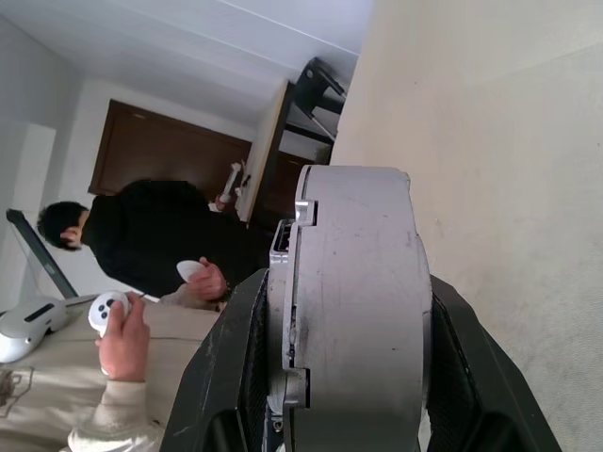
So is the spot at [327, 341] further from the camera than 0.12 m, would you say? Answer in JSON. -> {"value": false}
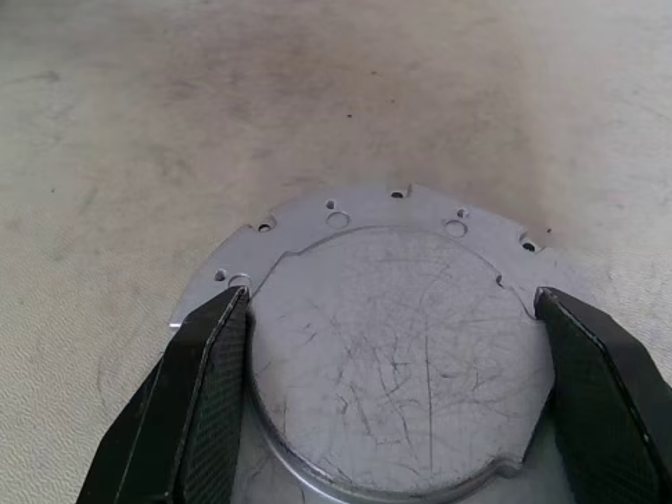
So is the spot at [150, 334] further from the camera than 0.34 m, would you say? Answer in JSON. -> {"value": false}
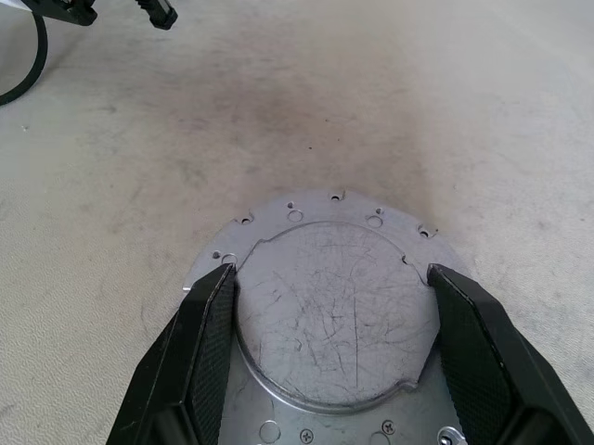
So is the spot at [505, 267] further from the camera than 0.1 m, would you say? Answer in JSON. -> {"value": true}
